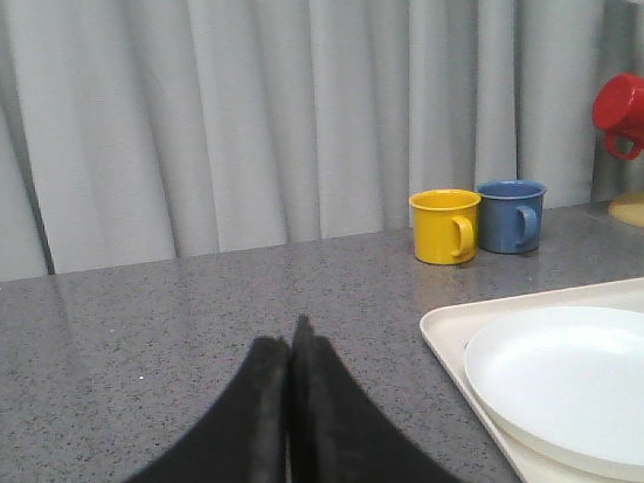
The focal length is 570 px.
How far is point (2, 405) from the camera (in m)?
0.466
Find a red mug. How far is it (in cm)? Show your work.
Location: (631, 103)
Edges: (629, 74), (629, 159)
Size in pixels = 159 - 74 = 85 px
Real size ≈ 10.3 cm
Depth = focal length × real size / size in pixels = 570 × 10.3 / 85 = 69.1 cm
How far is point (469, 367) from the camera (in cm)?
42.4
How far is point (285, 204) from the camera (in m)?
0.767
